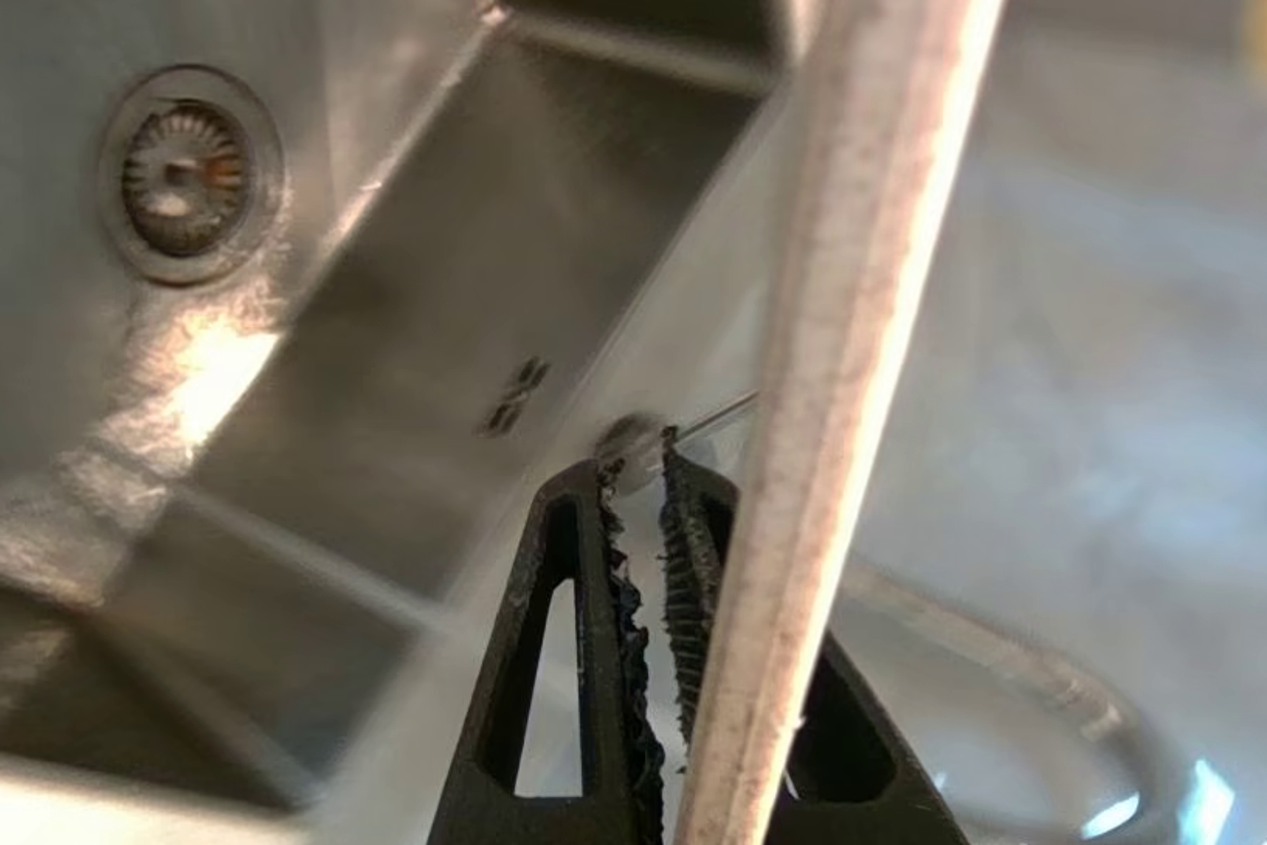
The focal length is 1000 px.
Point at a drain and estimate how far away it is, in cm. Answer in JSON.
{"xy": [191, 166], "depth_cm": 53.7}
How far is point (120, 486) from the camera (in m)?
0.581
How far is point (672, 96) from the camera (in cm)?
61.0
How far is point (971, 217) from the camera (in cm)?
63.7
